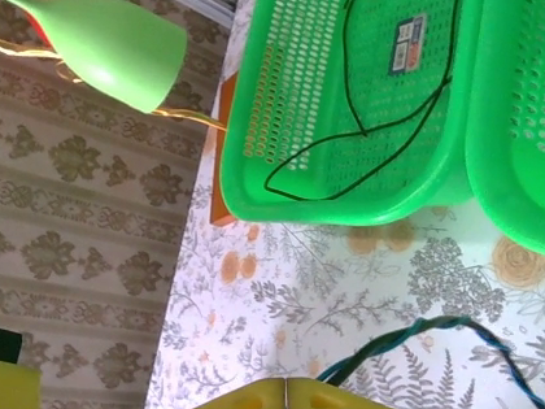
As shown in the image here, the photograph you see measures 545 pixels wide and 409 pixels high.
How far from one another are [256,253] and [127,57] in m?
0.261

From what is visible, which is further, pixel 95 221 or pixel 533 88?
pixel 95 221

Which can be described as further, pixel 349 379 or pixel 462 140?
pixel 349 379

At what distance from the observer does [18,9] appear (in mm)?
688

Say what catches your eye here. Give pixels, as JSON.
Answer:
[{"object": "dark blue-black cable", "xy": [489, 338]}]

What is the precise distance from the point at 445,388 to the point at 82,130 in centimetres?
60.1

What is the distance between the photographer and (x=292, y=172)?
0.506 metres

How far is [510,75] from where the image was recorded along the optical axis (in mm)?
275

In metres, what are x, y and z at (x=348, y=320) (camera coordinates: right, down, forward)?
(0.066, 0.100, 0.439)

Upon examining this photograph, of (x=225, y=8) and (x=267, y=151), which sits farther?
(x=225, y=8)

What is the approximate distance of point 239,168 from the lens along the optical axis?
48.0 cm

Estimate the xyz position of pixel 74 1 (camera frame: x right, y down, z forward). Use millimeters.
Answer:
(-156, -159, 400)

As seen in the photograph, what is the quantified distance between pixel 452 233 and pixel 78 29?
0.327 meters

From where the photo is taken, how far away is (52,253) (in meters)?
0.710

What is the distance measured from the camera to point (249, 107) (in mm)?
492

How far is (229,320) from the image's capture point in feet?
1.924

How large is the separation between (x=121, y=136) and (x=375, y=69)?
433 mm

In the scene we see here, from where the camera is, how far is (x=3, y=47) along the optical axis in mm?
478
